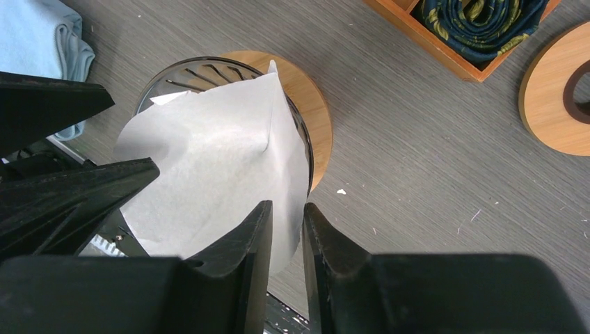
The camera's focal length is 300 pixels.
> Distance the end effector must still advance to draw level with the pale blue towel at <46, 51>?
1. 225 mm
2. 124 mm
1.
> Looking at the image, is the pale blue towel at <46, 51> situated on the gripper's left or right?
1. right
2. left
2.
